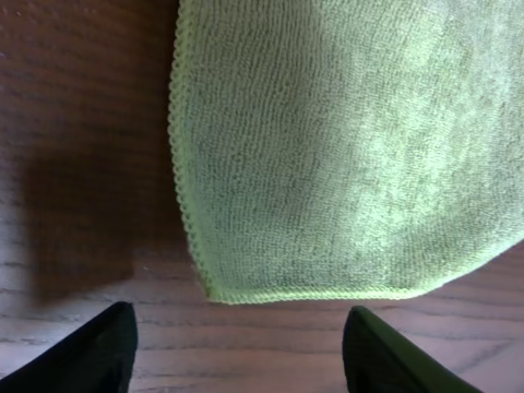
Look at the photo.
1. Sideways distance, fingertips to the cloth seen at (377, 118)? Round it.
The lateral move that lines the hand up with the cloth seen at (377, 118) is 5 centimeters to the right.
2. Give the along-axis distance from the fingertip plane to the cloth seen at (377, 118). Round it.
To be level with the cloth seen at (377, 118), the gripper must still advance 6 centimeters.
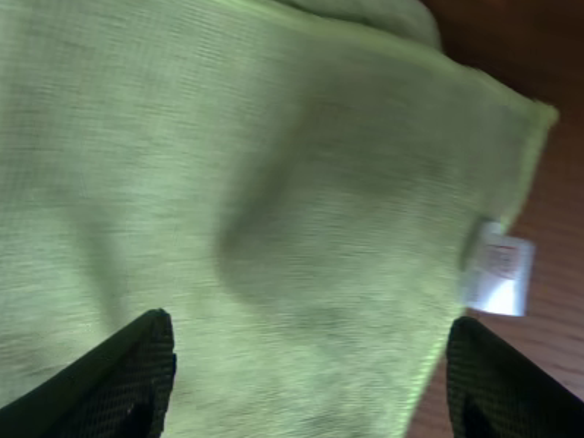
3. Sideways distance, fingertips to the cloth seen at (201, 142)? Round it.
The lateral move that lines the hand up with the cloth is 3 centimeters to the left.
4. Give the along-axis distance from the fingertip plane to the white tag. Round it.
To be level with the white tag, the gripper must still advance 6 centimeters.
